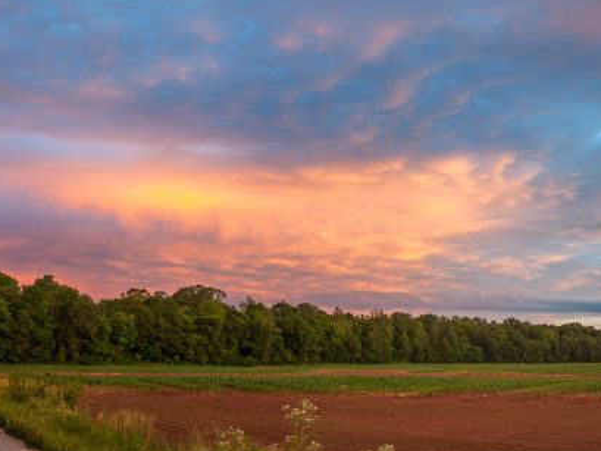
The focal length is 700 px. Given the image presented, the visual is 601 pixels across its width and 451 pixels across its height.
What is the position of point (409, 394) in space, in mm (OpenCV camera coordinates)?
(10681, 17693, 75398)

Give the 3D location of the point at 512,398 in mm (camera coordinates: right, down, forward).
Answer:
(20336, 17306, 73384)

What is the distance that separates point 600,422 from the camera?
4745cm

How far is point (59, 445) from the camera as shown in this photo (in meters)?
16.5

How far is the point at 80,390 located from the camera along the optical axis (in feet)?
100

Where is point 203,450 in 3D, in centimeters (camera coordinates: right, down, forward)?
(-190, 422, 1300)

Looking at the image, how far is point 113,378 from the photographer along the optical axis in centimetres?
7631

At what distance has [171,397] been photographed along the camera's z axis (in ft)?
185

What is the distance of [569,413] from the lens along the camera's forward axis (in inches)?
2154

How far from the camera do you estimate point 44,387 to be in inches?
1200

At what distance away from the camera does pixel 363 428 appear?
3726 cm

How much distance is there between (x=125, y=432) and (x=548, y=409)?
4850 centimetres

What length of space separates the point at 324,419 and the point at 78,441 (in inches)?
1064

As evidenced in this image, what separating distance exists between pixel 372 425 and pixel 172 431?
13.9 m

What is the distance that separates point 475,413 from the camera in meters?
52.8
